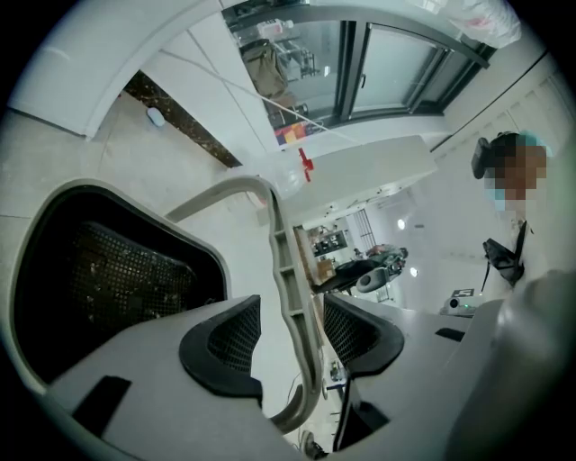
Q: Which of the surface at (343, 273) and the surface at (316, 107) is at the front, depth-wise? Tell me briefly.
A: The closer one is the surface at (316, 107).
Q: Is the surface at (409, 195) or the surface at (310, 172) the nearer one? Tell me briefly.
A: The surface at (310, 172), it seems.
Q: Which of the surface at (364, 167) and the surface at (242, 173) is the camera farther from? Tell me briefly.
A: Probably the surface at (364, 167).
Q: Find the depth of the surface at (378, 237). In centimetres, please. No need to be exact. Tell me briefly.
A: The camera is 416 cm from the surface at (378, 237).
